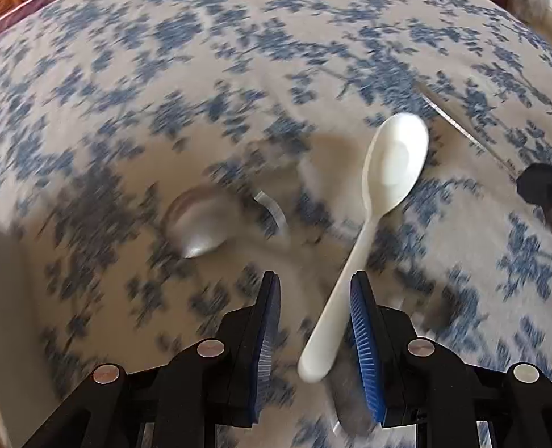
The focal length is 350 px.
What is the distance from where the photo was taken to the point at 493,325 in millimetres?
152

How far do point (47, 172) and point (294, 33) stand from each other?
23.3 centimetres

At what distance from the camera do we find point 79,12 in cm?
34.8

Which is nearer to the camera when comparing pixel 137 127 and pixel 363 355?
pixel 363 355

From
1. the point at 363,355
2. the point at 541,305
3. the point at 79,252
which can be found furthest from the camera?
the point at 79,252

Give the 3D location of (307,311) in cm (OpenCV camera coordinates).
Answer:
(1.5, 4.3, 16.7)

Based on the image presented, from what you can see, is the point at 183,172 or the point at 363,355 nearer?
the point at 363,355

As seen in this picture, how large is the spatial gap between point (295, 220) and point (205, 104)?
0.113 m

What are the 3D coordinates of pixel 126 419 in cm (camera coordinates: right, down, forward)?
(-3.4, 4.3, 6.4)

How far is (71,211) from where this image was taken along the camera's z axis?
20.5 centimetres

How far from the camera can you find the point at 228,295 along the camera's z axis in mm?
174

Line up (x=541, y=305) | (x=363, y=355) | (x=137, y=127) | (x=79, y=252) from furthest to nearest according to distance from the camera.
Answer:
(x=137, y=127) > (x=79, y=252) > (x=541, y=305) > (x=363, y=355)

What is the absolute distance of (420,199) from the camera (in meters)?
0.189

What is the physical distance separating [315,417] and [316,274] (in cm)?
7.2

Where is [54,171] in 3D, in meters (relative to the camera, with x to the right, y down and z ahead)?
(-0.167, -0.035, 0.222)

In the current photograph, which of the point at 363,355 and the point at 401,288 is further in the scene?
the point at 401,288

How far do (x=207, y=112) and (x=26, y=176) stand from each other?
15.7 cm

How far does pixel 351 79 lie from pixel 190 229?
157 millimetres

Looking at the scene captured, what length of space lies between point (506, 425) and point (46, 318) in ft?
0.730

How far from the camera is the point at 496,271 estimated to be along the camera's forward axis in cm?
16.4

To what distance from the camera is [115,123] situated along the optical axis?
237mm

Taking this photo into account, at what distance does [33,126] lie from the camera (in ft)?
0.816

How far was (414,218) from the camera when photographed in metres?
0.184
